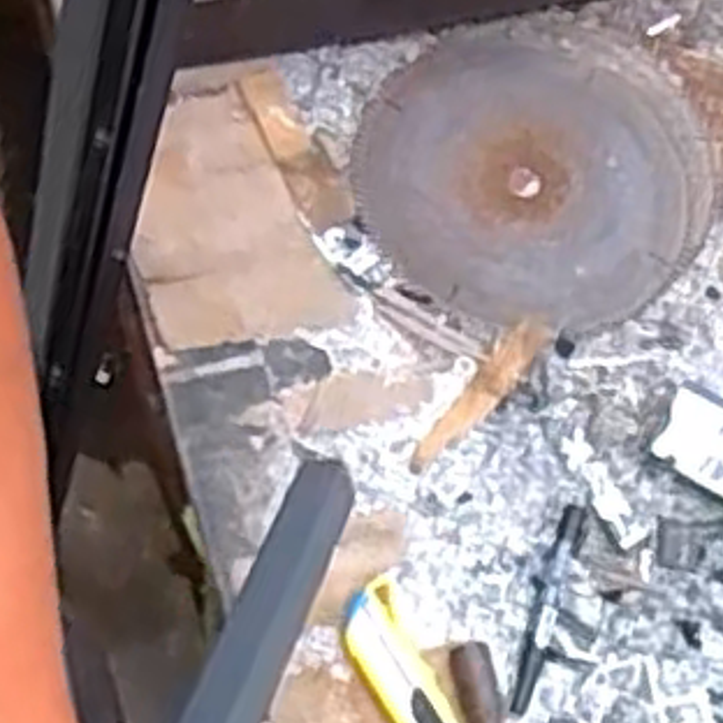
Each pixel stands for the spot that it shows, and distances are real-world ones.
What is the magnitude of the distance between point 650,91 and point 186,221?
0.370 metres

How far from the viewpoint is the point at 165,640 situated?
154.7 centimetres

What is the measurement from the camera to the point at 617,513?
36.02 inches

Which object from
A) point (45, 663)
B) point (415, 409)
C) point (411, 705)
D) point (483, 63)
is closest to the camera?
point (45, 663)

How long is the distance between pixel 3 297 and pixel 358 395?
501mm

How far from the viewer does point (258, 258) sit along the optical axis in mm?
951

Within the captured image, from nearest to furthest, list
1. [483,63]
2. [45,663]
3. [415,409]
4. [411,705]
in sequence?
1. [45,663]
2. [411,705]
3. [415,409]
4. [483,63]

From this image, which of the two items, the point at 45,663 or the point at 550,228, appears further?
the point at 550,228

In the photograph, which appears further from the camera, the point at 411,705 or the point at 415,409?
the point at 415,409

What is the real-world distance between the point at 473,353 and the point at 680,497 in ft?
0.523

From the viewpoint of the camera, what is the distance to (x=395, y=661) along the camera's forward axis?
0.846 m

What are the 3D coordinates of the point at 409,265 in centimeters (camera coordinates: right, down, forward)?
(3.2, -6.6, 96.8)

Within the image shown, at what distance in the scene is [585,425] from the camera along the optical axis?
3.088ft

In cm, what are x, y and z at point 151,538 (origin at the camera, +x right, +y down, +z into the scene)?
(-23.0, 19.3, 155.4)

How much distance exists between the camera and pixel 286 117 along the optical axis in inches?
39.43

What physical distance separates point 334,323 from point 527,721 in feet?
0.911

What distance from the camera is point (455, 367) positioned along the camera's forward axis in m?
0.948

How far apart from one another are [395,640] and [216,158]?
35.1 centimetres

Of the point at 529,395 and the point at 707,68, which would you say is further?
the point at 707,68

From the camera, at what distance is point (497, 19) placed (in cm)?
106.3

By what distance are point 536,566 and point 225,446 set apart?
0.676 ft

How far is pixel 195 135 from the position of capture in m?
0.981

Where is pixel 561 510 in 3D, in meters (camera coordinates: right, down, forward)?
(0.126, 0.094, 0.914)
